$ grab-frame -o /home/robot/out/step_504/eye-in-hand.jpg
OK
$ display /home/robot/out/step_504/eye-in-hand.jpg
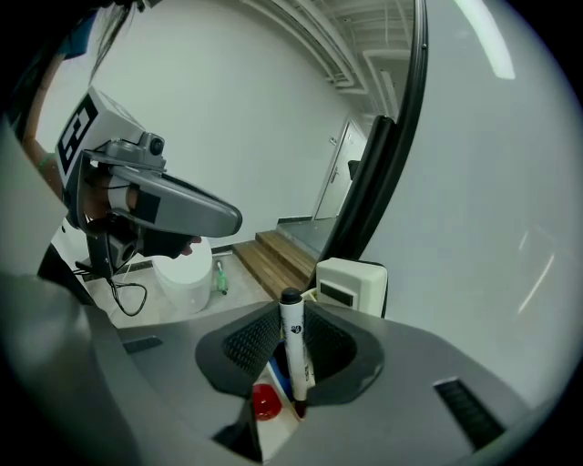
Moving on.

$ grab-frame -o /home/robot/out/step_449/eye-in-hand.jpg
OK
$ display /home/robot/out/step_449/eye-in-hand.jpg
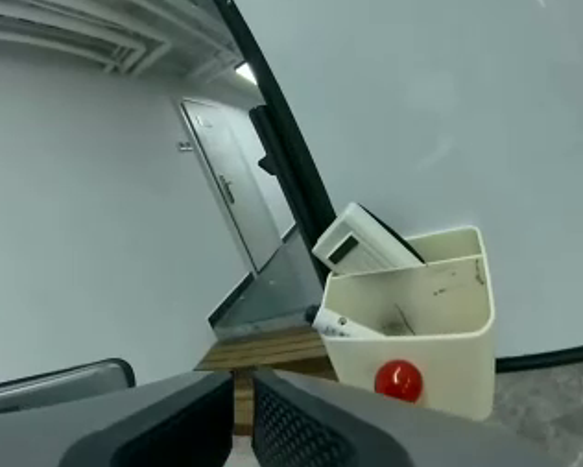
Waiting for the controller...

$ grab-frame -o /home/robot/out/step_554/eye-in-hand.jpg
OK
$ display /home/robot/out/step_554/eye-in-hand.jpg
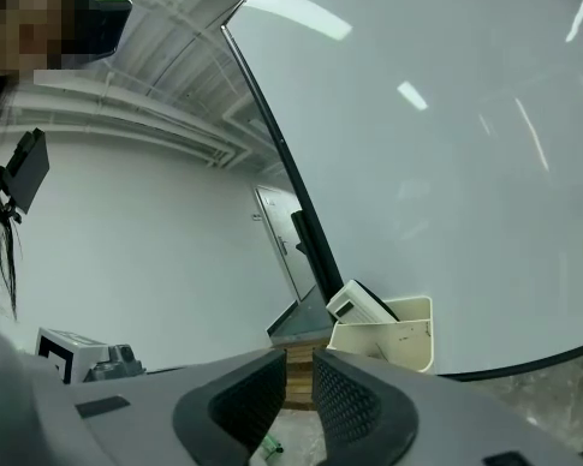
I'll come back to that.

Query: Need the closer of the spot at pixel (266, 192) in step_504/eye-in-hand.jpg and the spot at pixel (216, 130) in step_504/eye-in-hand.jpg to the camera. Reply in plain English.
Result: The spot at pixel (216, 130) in step_504/eye-in-hand.jpg.
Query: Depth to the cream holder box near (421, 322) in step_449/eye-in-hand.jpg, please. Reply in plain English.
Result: Estimated at 0.21 metres.
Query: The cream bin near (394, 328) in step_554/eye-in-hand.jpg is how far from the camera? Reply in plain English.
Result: The cream bin near (394, 328) in step_554/eye-in-hand.jpg sits about 0.17 metres away.
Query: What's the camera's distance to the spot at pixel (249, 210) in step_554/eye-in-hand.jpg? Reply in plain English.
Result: Looks like 2.67 metres.
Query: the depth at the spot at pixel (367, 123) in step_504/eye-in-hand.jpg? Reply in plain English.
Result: The spot at pixel (367, 123) in step_504/eye-in-hand.jpg sits about 2.39 metres away.
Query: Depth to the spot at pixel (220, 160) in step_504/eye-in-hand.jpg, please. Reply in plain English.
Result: Looks like 1.13 metres.
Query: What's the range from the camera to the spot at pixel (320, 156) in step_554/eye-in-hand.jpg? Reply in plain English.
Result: I'd say 0.25 metres.
